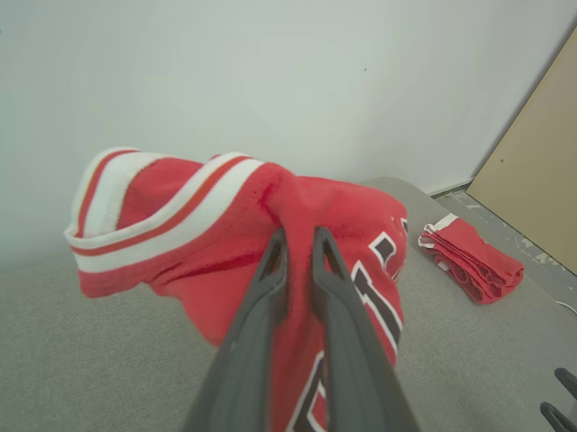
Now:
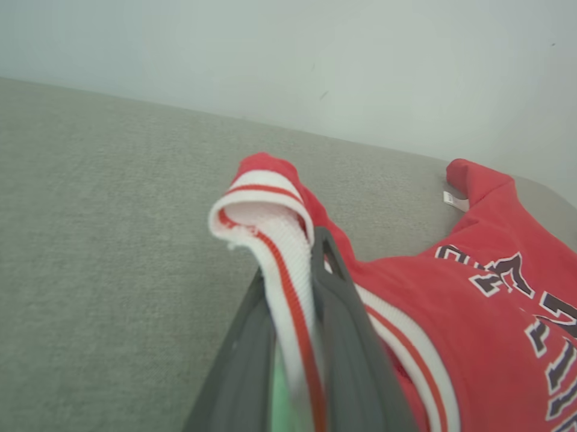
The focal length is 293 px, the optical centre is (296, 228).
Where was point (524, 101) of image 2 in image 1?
[353, 116]
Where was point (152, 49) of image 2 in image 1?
[6, 217]
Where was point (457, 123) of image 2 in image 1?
[306, 154]
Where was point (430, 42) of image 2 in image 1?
[250, 113]
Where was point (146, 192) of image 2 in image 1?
[46, 397]
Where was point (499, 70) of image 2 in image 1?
[319, 106]
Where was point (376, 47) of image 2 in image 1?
[205, 135]
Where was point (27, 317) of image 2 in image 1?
out of view
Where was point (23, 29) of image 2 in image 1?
out of view
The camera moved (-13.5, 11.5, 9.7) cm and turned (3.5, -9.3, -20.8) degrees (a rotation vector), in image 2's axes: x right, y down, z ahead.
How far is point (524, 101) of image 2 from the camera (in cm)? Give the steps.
Match in image 1: (353, 116)
Lens distortion: too large to triangulate
Depth by eye ≈ 55.9 cm
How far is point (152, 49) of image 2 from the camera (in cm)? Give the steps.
Match in image 1: (6, 217)
Lens distortion: too large to triangulate
Depth by eye ≈ 38.7 cm
